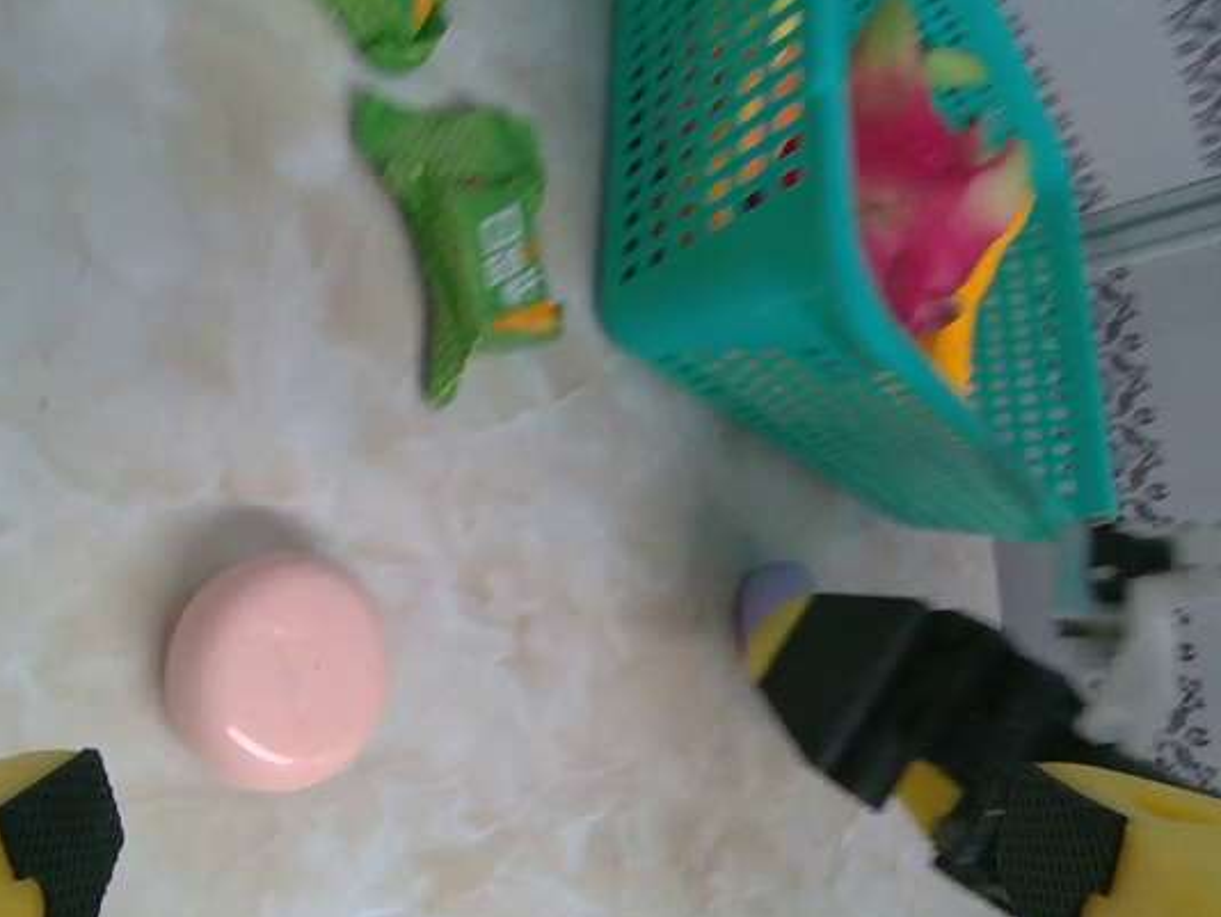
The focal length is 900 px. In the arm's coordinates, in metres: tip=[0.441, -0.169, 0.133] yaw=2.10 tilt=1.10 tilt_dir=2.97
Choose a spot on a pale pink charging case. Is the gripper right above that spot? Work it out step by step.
Pale pink charging case: at (275, 662)
Spot straight below the gripper: (61, 776)
Offset right in the picture ≈ 0.029 m
Offset up in the picture ≈ 0.022 m
Picture right, in the arm's axes = (cos(yaw), sin(yaw)) = (cos(2.10), sin(2.10)) = (-0.505, 0.863)
Picture up, in the arm's axes = (-sin(yaw), cos(yaw)) = (-0.863, -0.505)
Move = offset right × picture right + offset up × picture up = 0.029 × (-0.505, 0.863) + 0.022 × (-0.863, -0.505) = (-0.034, 0.014) m
Target = tip + move = (0.441, -0.169) + (-0.034, 0.014) = (0.407, -0.155) m
Distance to move = √((-0.034)² + 0.014²) = 0.037 m
Lined up (within 0.02 m)? 0.037 ≥ 0.02, so no
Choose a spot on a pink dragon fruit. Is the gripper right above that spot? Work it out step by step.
Pink dragon fruit: at (940, 195)
Spot straight below the gripper: (61, 776)
Offset right in the picture ≈ 0.241 m
Offset up in the picture ≈ 0.206 m
Picture right, in the arm's axes = (cos(yaw), sin(yaw)) = (cos(2.10), sin(2.10)) = (-0.505, 0.863)
Picture up, in the arm's axes = (-sin(yaw), cos(yaw)) = (-0.863, -0.505)
Move = offset right × picture right + offset up × picture up = 0.241 × (-0.505, 0.863) + 0.206 × (-0.863, -0.505) = (-0.299, 0.104) m
Target = tip + move = (0.441, -0.169) + (-0.299, 0.104) = (0.142, -0.065) m
Distance to move = √((-0.299)² + 0.104²) = 0.317 m
Lined up (within 0.02 m)? 0.317 ≥ 0.02, so no
